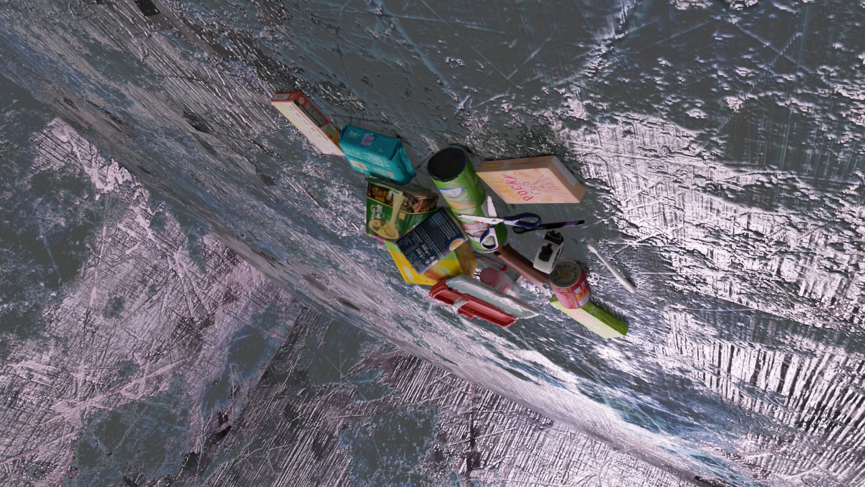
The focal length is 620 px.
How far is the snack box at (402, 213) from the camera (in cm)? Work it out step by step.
Opposite edges: (366, 207), (436, 207)
Real span parallel to the image plane ≈ 13.2 cm
Apparent span = 436 - 366 = 70 px
Distance = focal length * real span / apparent span = 620 * 13.2 / 70 = 116.9 cm
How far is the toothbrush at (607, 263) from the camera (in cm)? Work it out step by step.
Opposite edges: (588, 241), (634, 293)
Real span parallel to the image plane ≈ 12.1 cm
Apparent span = sqrt((634 - 588)^2 + (293 - 241)^2) = 69 px
Distance = focal length * real span / apparent span = 620 * 12.1 / 69 = 108.7 cm
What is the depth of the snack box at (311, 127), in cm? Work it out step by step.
Opposite edges: (279, 91), (344, 155)
Real span parallel to the image plane ≈ 17.0 cm
Apparent span = sqrt((344 - 279)^2 + (155 - 91)^2) = 91 px
Distance = focal length * real span / apparent span = 620 * 17.0 / 91 = 115.8 cm
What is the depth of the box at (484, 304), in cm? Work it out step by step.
Opposite edges: (429, 293), (539, 313)
Real span parallel to the image plane ≈ 23.7 cm
Apparent span = sqrt((539 - 429)^2 + (313 - 293)^2) = 112 px
Distance = focal length * real span / apparent span = 620 * 23.7 / 112 = 131.2 cm
